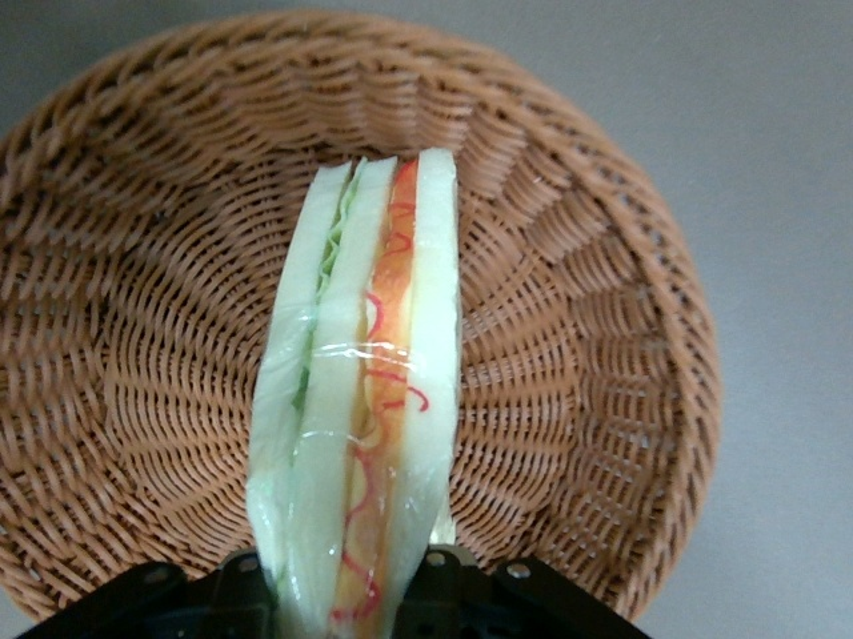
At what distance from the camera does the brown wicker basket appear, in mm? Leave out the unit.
208
